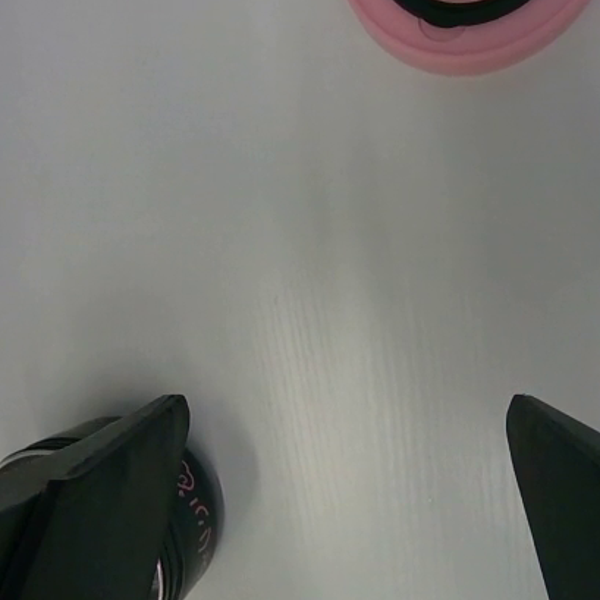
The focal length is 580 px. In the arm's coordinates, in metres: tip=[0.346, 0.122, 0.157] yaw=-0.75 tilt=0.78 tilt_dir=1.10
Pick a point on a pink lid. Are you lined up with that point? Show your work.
Pink lid: pixel (452, 25)
Going straight down, the gripper lands at: (426, 335)
Offset right in the image ≈ 0.014 m
Offset up in the image ≈ 0.137 m
Image right, in the arm's axes = (cos(yaw), sin(yaw)) = (cos(-0.75), sin(-0.75)) = (0.732, -0.682)
Image up, in the arm's axes = (-sin(yaw), cos(yaw)) = (0.682, 0.732)
Move = offset right × image right + offset up × image up = 0.014 × (0.732, -0.682) + 0.137 × (0.682, 0.732) = (0.104, 0.091) m
Goal = tip + move = (0.346, 0.122) + (0.104, 0.091) = (0.450, 0.213) m
Distance to move = √(0.104² + 0.091²) = 0.138 m
Lined up (within 0.02 m)? 0.138 ≥ 0.02, so no
